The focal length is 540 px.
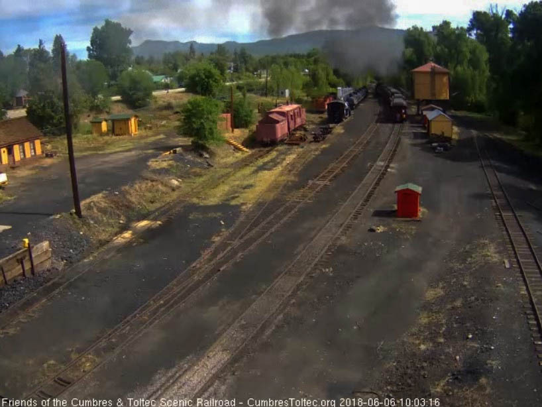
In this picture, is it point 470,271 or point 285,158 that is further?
point 285,158

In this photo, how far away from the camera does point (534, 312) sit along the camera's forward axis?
43.1 ft

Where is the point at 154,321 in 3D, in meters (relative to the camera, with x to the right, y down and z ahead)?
(-2.89, 2.92, 13.48)

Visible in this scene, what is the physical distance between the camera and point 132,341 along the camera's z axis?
12516 mm

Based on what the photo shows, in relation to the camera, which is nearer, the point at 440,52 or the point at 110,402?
the point at 110,402

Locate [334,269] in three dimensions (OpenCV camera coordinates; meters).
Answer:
(1.95, 2.01, 16.56)

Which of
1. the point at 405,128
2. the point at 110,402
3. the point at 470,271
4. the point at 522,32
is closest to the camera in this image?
the point at 110,402

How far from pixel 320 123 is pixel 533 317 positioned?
41822mm

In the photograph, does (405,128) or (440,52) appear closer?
(405,128)

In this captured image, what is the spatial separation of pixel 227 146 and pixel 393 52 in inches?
1766

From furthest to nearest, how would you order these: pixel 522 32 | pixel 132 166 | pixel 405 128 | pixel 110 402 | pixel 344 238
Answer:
pixel 405 128, pixel 522 32, pixel 132 166, pixel 344 238, pixel 110 402

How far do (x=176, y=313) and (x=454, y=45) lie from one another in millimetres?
67615

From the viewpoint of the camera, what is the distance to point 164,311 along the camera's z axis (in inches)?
551

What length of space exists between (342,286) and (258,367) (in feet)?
15.8

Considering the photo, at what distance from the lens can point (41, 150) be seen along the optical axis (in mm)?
34781

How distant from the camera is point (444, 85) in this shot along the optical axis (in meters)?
59.5

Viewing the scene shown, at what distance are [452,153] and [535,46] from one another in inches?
336

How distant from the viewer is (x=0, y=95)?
57.1 m

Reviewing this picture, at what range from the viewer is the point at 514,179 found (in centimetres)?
2781

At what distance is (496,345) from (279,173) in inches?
792

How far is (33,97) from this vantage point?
46938 millimetres

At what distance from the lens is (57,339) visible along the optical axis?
42.0 ft

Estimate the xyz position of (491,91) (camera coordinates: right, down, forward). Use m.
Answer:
(20.76, -10.49, 51.03)
